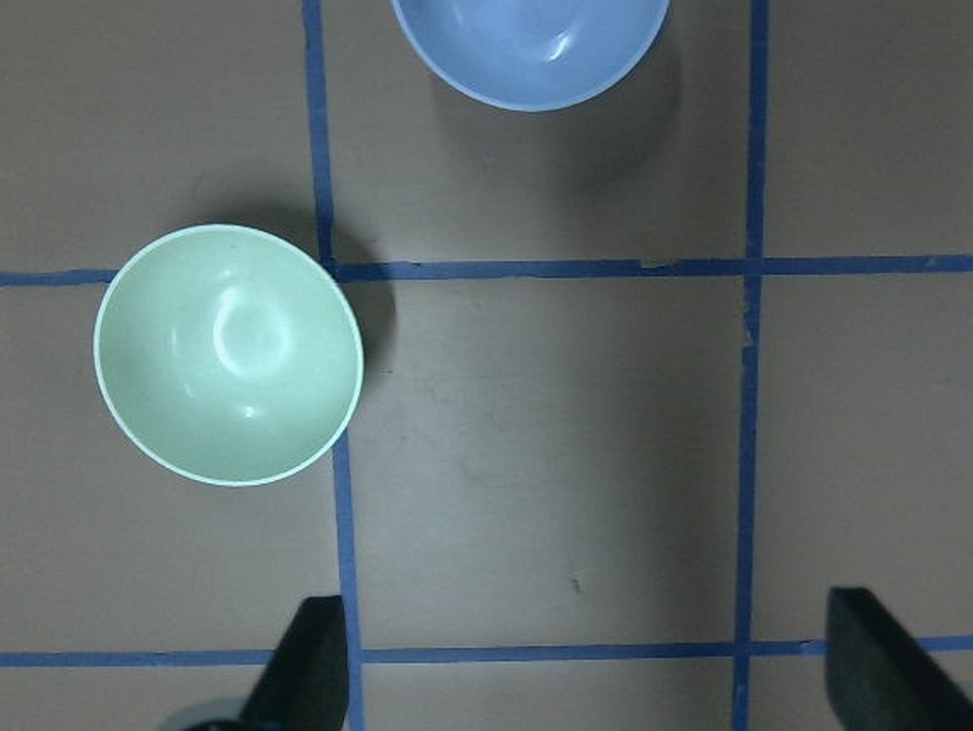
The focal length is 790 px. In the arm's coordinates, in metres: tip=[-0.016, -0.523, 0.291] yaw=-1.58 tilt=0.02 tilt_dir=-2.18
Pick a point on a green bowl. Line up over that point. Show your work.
Green bowl: at (231, 362)
Spot straight below the gripper: (536, 362)
Offset right in the picture ≈ -0.174 m
Offset up in the picture ≈ 0.005 m
Picture right, in the arm's axes = (cos(yaw), sin(yaw)) = (cos(-1.58), sin(-1.58)) = (-0.009, -1.000)
Picture up, in the arm's axes = (-sin(yaw), cos(yaw)) = (1.000, -0.009)
Move = offset right · picture right + offset up · picture up = -0.174 · (-0.009, -1.000) + 0.005 · (1.000, -0.009) = (0.007, 0.174) m
Target = tip + move = (-0.016, -0.523) + (0.007, 0.174) = (-0.009, -0.349) m
Length of the move = √(0.007² + 0.174²) = 0.174 m
Lined up to begin with (within 0.02 m)? 0.174 ≥ 0.02, so no
